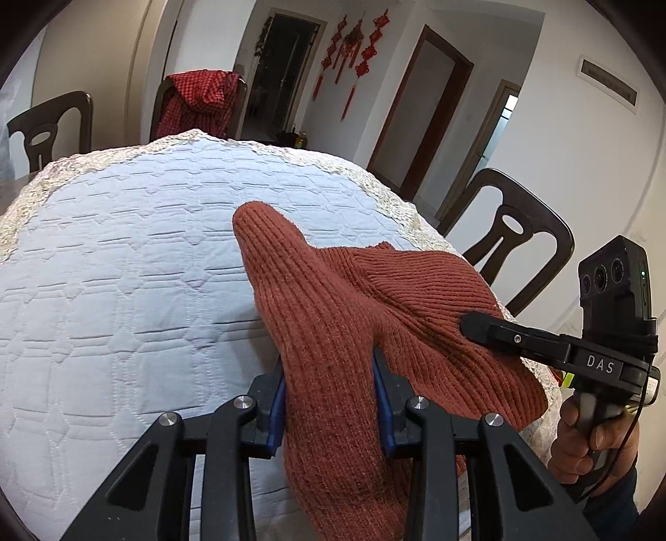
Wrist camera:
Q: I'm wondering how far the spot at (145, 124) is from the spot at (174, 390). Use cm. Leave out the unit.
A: 112.3
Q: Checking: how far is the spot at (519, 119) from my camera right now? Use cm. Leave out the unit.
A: 89.8
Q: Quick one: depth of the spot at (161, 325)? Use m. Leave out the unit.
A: 0.156
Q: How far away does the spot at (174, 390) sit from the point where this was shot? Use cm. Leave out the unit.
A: 12.9
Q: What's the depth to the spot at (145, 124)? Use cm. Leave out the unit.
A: 68.6
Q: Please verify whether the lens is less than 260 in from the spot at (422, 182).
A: Yes.
